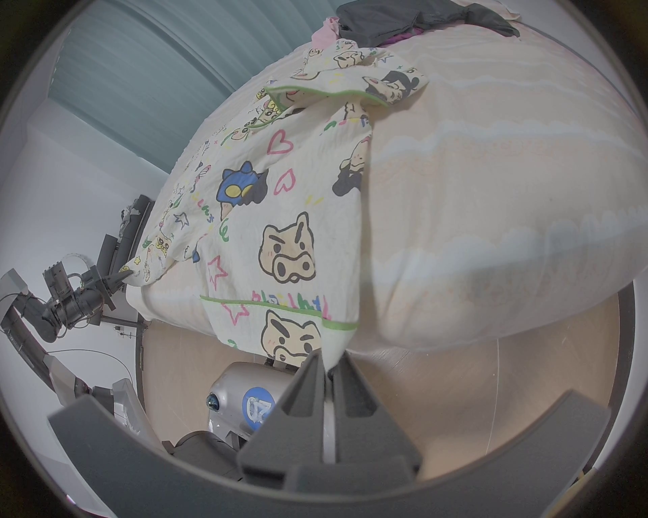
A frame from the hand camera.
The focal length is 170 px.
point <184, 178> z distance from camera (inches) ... 14.5
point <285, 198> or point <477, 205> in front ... point <477, 205>
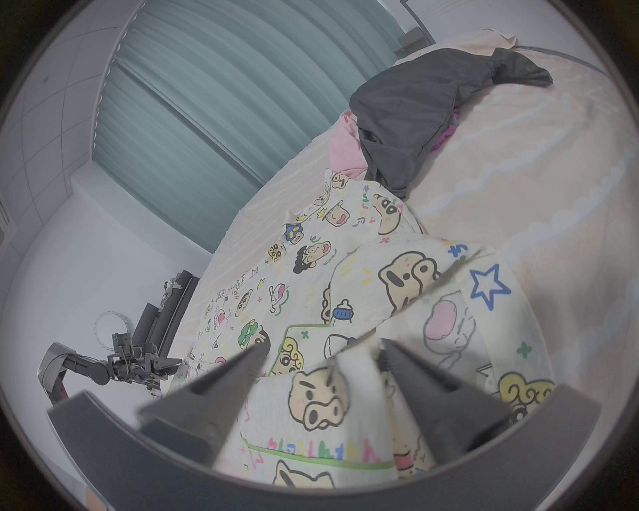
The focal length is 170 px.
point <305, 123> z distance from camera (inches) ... 44.5
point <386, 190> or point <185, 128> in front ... point <386, 190>
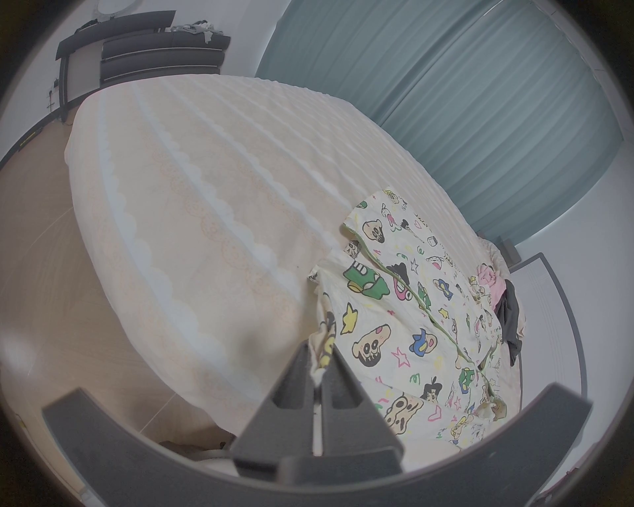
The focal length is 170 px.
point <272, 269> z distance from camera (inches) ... 5.5
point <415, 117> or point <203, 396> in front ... point <203, 396>
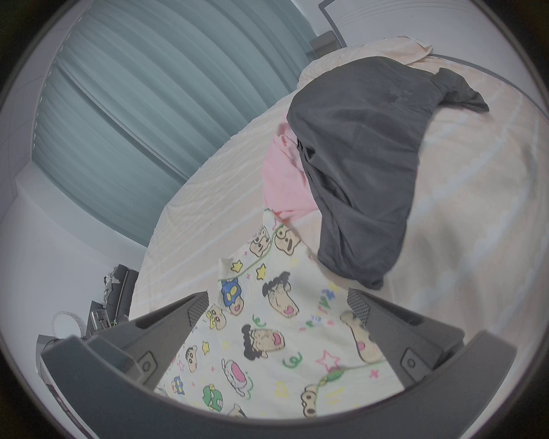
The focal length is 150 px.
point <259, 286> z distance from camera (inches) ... 7.4
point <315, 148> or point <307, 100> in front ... point <315, 148>
